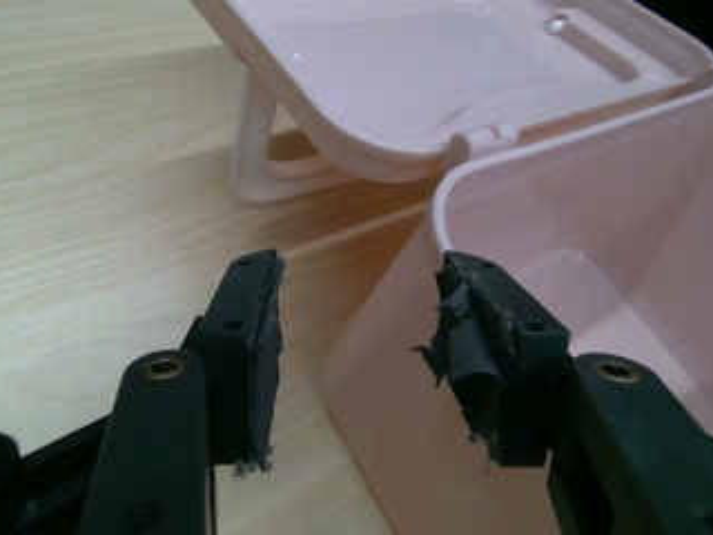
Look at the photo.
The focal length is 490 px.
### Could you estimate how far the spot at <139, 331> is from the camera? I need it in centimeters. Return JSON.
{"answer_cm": 20.6}

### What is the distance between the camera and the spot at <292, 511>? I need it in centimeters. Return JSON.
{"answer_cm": 19.1}

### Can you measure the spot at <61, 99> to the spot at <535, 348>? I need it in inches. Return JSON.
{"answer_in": 11.0}

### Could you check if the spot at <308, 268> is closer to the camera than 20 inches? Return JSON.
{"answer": true}

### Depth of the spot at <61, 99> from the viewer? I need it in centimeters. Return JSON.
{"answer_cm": 25.4}

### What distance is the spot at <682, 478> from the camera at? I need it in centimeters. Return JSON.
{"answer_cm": 5.6}

